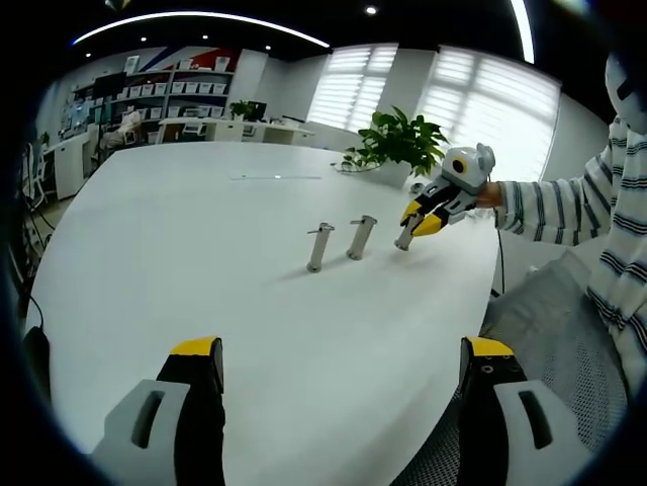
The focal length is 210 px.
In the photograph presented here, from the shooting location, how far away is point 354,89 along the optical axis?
9.712 ft

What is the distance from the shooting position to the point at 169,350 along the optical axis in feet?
0.39

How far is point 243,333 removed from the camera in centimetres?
16.6

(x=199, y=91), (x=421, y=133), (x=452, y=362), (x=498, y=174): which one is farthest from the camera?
(x=199, y=91)

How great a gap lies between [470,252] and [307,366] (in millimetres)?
544

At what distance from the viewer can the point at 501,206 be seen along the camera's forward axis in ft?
1.01

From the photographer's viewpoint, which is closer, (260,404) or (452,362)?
(260,404)

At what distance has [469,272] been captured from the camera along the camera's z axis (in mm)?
411

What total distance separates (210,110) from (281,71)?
6.782ft

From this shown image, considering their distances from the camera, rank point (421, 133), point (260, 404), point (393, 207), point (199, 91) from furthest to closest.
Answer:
point (199, 91) → point (421, 133) → point (393, 207) → point (260, 404)

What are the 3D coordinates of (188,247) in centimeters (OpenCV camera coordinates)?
(-19.3, 0.1, 22.8)

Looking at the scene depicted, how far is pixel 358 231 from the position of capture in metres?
0.30

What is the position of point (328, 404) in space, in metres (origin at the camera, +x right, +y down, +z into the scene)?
(-0.008, 0.123, 0.134)

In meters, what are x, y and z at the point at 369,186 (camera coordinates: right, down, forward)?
(0.114, -0.216, 0.747)

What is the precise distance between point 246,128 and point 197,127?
1.06 m

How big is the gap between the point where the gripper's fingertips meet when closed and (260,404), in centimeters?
8.3

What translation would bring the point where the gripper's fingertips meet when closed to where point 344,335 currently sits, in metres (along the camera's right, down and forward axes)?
(0.003, 0.029, 0.083)

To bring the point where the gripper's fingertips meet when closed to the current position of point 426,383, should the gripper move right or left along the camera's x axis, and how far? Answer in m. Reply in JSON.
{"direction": "right", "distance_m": 0.084}

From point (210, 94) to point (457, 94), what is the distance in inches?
185.90

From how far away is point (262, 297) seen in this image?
0.685 ft

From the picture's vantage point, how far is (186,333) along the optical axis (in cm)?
14.1

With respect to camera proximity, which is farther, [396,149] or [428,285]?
[396,149]

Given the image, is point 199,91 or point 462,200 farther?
point 199,91

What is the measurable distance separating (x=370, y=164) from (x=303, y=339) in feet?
2.66

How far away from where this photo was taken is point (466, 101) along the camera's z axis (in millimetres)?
1815

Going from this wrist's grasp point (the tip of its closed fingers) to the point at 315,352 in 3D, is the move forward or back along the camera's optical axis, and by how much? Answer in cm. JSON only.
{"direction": "forward", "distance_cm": 5.8}

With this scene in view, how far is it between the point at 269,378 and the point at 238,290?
0.10m
